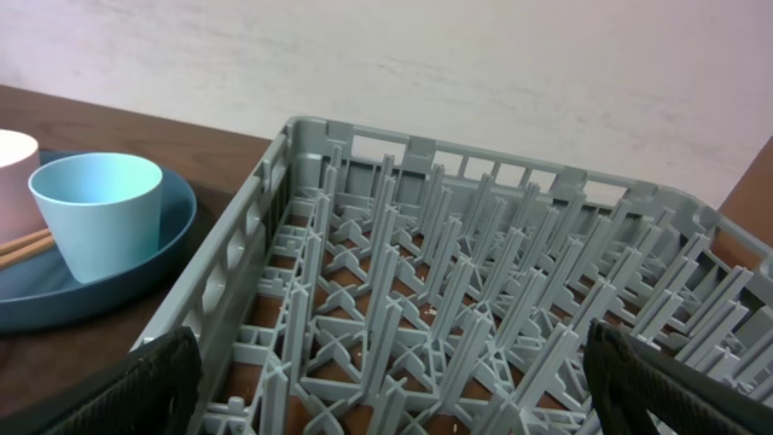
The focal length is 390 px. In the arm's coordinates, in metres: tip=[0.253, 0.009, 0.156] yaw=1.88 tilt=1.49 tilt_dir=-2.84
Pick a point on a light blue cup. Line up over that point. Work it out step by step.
Light blue cup: at (94, 189)
Spot straight below the gripper: below the picture
Error right in the picture ≈ -0.207 m
Error up in the picture ≈ 0.196 m
Picture right, in the arm's axes = (cos(yaw), sin(yaw)) = (cos(1.88), sin(1.88)) = (-0.304, 0.953)
Picture up, in the arm's axes = (-sin(yaw), cos(yaw)) = (-0.953, -0.304)
Move = error right × picture right + error up × picture up = -0.207 × (-0.304, 0.953) + 0.196 × (-0.953, -0.304) = (-0.124, -0.257) m
New position = tip + move = (0.253, 0.009) + (-0.124, -0.257) = (0.129, -0.248) m
Length of the move = √((-0.124)² + (-0.257)²) = 0.285 m
Lined up before moving (within 0.02 m)? 0.285 ≥ 0.02, so no
